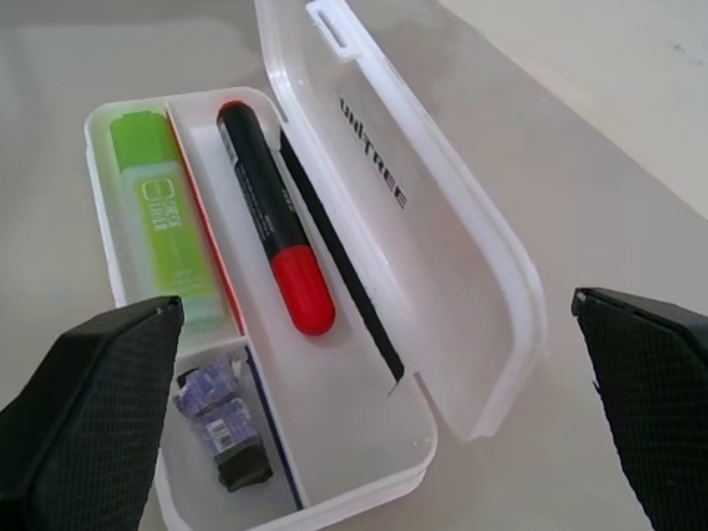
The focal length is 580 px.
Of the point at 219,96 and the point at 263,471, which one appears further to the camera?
the point at 219,96

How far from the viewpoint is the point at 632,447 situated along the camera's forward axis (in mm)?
85

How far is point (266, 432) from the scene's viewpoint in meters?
0.182

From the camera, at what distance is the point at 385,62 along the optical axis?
158mm

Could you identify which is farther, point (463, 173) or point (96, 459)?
point (463, 173)

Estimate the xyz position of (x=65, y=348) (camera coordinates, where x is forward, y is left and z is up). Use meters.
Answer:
(0.072, 0.037, -0.011)

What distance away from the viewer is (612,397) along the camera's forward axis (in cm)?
9.2

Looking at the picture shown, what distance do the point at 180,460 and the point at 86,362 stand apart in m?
0.124

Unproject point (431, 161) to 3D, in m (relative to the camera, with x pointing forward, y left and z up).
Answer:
(0.139, -0.018, 0.025)

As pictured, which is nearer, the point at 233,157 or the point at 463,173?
the point at 463,173

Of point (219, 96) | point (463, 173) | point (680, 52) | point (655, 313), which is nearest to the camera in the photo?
point (655, 313)

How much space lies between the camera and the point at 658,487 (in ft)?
0.256

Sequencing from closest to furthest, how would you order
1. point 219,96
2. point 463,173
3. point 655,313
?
point 655,313 → point 463,173 → point 219,96

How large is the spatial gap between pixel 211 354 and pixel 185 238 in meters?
0.049

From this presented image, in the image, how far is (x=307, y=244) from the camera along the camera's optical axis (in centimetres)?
22.2

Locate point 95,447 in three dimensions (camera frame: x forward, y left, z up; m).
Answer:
(0.066, 0.030, -0.021)

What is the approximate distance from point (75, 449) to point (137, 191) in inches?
6.76

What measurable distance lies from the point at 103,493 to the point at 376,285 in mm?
143

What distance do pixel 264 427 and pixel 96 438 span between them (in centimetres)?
12.0

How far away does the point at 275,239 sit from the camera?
22.0 centimetres

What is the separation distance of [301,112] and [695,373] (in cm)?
21.0

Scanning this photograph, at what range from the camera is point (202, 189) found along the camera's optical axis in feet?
0.836

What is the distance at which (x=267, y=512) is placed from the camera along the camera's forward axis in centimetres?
17.3
